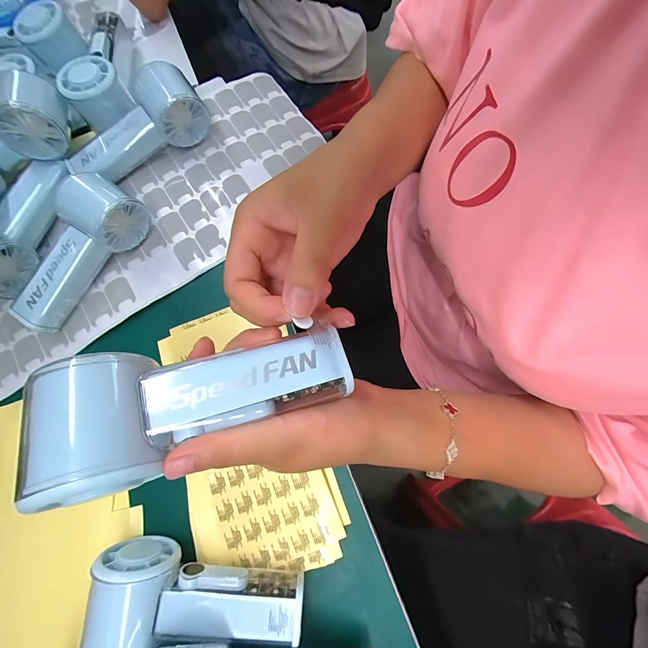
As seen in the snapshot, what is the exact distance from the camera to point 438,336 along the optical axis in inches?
14.77

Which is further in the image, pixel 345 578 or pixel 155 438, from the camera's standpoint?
pixel 345 578

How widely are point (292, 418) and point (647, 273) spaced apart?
0.638 ft

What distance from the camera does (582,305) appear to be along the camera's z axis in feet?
0.592

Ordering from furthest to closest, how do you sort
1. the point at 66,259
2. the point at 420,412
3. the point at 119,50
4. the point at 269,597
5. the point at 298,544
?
the point at 119,50
the point at 66,259
the point at 298,544
the point at 269,597
the point at 420,412

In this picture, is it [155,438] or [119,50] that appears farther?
[119,50]

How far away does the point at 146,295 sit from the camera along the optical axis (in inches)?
12.17

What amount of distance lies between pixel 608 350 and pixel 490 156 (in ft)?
0.430

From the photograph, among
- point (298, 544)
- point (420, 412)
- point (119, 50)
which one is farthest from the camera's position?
point (119, 50)

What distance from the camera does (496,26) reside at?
177 mm

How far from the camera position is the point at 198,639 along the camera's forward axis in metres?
0.216

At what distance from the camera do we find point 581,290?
7.06 inches

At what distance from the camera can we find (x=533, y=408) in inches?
9.09

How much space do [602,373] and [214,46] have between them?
2.516ft

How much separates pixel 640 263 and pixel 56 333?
1.494 feet

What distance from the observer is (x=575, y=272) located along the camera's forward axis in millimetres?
180

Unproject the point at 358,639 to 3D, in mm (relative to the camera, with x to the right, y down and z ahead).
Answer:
(27, 246, 243)

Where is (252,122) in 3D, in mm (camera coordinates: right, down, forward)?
(-83, -234, 361)

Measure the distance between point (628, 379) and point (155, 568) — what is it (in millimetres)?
323

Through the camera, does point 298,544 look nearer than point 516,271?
No

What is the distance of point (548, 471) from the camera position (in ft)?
0.747

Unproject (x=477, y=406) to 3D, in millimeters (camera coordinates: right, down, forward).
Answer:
(107, 58, 216)

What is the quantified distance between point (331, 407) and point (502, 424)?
0.133 metres
